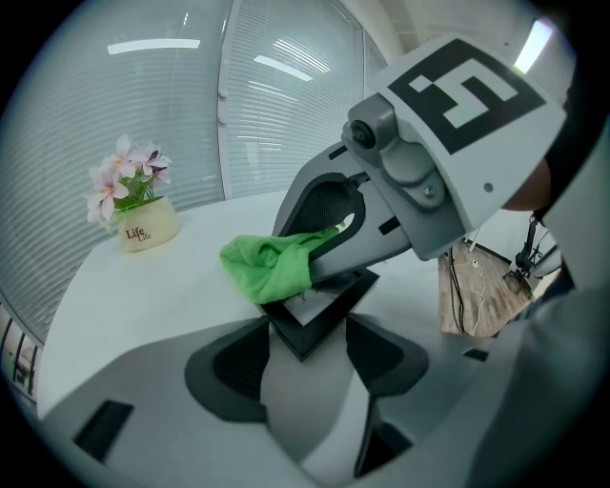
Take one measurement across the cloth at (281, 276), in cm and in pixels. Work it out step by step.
Physical size ~ 5.2 cm
Edge pixels: (278, 237), (284, 299)
Apparent size = sqrt((284 - 278)**2 + (299 - 237)**2) = 62 px
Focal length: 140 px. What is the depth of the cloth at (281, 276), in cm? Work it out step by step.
Depth = focal length * physical size / apparent size = 140 * 5.2 / 62 = 11.7 cm
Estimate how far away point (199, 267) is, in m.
0.156
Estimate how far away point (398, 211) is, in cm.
8.8
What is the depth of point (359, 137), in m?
0.082
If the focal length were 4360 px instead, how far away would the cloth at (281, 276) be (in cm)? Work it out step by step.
Depth = focal length * physical size / apparent size = 4360 * 5.2 / 62 = 365.7 cm
